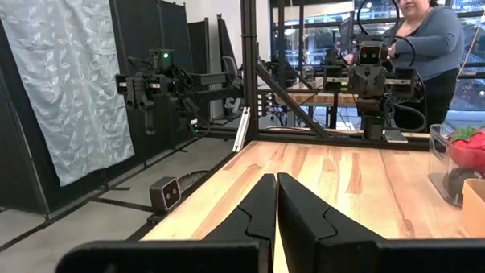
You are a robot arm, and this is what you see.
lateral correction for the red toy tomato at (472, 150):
right
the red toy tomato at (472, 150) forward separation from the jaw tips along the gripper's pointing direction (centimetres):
27.8
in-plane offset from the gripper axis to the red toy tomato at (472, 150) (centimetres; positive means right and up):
(32.6, -9.6)
